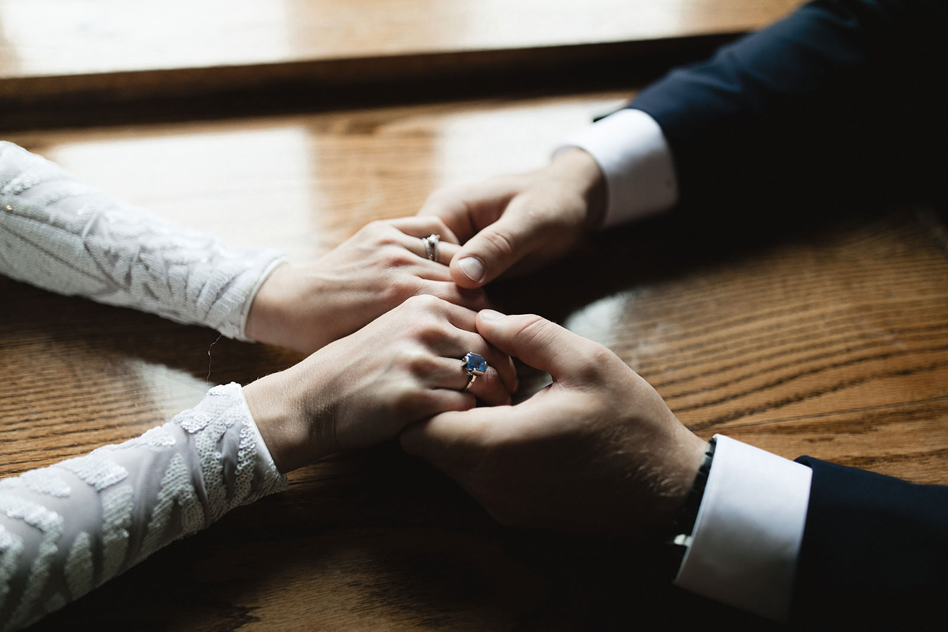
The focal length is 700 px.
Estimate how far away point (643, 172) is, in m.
0.504
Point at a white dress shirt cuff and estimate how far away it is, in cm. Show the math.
Pixel: (749, 529)
Endpoints: (737, 605), (761, 450)
Apparent size = sqrt((761 - 737)^2 + (605 - 450)^2) = 157 px
Real size: about 7.7 cm
Depth = focal length * real size / apparent size = 700 * 7.7 / 157 = 34.3 cm
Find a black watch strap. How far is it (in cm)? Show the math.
Pixel: (688, 513)
Endpoints: (671, 576), (714, 437)
Apparent size = sqrt((714 - 671)^2 + (576 - 437)^2) = 145 px
Real size: about 7.2 cm
Depth = focal length * real size / apparent size = 700 * 7.2 / 145 = 34.8 cm
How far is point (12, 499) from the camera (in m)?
0.316
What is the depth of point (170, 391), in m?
0.409
